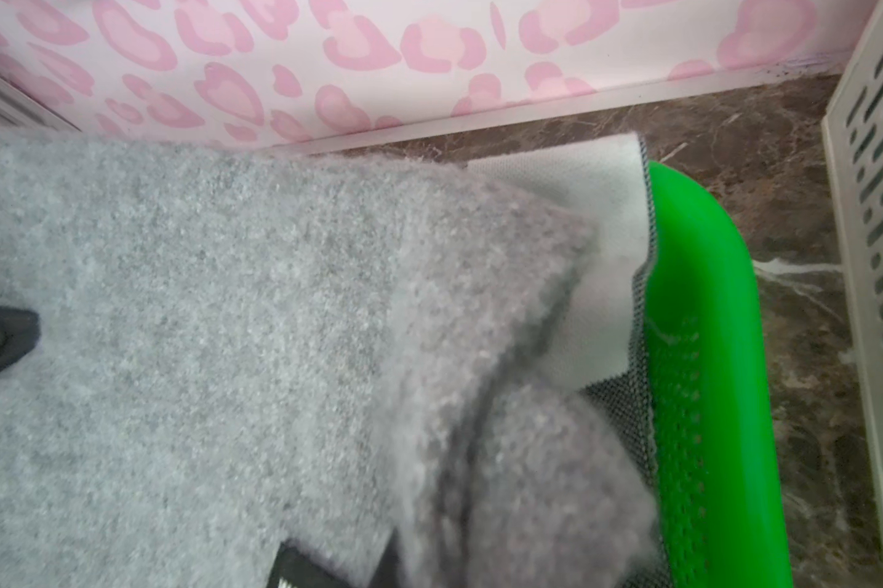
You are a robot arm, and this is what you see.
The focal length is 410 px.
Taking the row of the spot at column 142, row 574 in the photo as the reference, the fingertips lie above it.
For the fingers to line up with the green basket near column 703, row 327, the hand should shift 88 mm right.
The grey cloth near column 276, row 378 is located 87 mm from the end effector's fingertips.
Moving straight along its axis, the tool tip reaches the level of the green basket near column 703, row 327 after 70 mm.
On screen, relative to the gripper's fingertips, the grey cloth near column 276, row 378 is higher.
